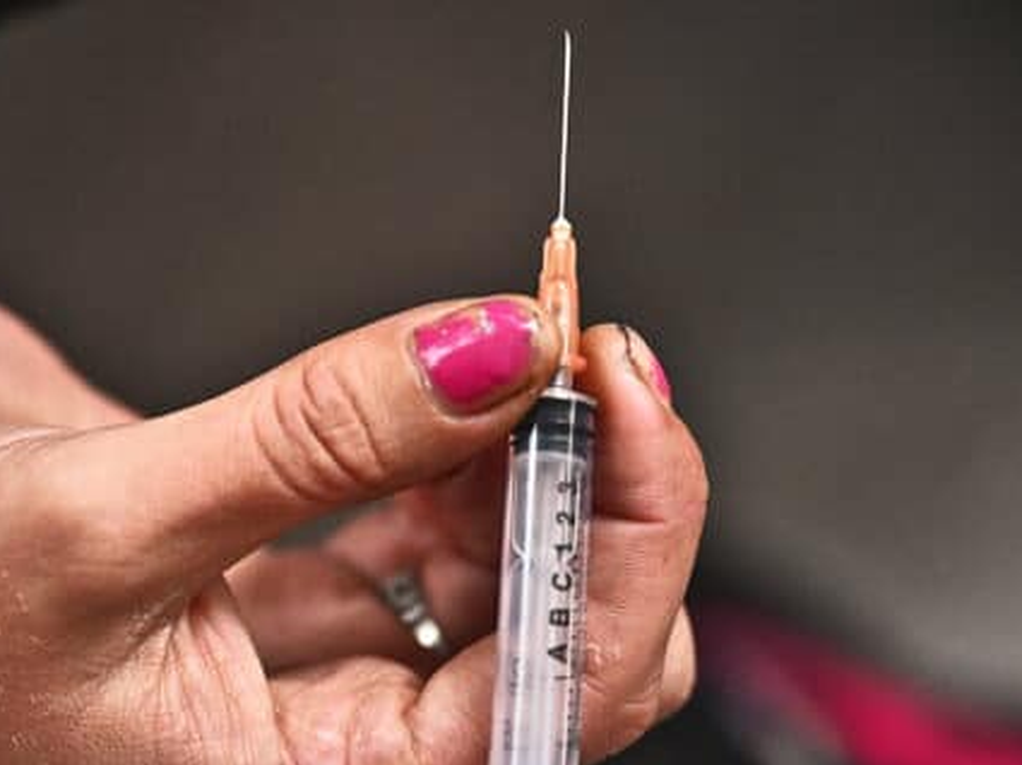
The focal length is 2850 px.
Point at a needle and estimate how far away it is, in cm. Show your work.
Pixel: (563, 256)
Edge pixels: (563, 383), (566, 30)
Span in the image = sqrt((566 - 563)**2 + (383 - 30)**2) = 353 px
True span ~ 4.6 cm
Depth = focal length * true span / span in the image = 2850 * 4.6 / 353 = 37.1 cm
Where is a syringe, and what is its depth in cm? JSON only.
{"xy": [542, 669], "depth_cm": 37.6}
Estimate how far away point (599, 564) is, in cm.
38.1
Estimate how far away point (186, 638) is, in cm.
39.0
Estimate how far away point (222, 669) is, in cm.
39.0
